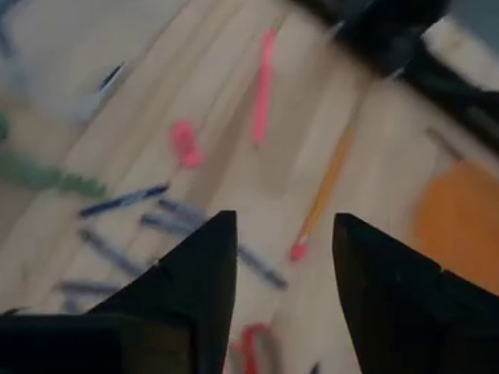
Q1. After applying np.flipud to the image, which would appear lower, the blue pen at [132, 198] or the pink eraser at [183, 135]?
A1. the pink eraser

Q2. I want to add a text label beside the pink eraser at [183, 135] on its side away from the gripper. Should it go to the right or left of the pink eraser at [183, 135]?
A2. left

Q3. If this photo were flipped upside down, would the blue pen at [132, 198] appear above the pink eraser at [183, 135]?
A3. yes

